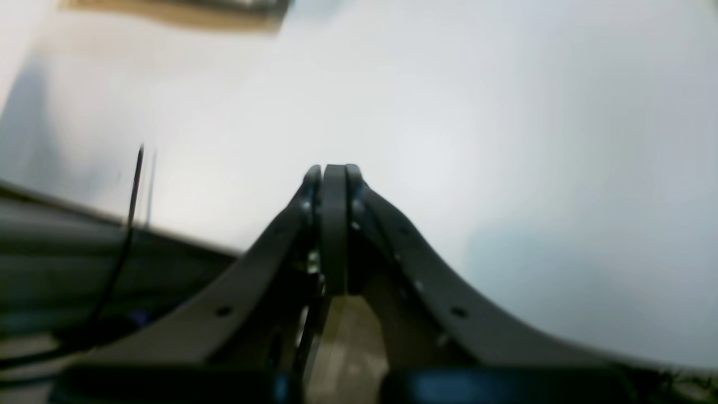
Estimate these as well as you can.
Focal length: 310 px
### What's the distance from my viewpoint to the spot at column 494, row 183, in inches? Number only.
6

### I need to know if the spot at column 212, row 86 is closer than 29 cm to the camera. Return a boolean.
true

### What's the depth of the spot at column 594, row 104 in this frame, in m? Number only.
0.16

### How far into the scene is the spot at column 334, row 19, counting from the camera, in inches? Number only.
7

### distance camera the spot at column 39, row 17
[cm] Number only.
22

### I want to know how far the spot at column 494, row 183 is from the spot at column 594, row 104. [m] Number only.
0.07

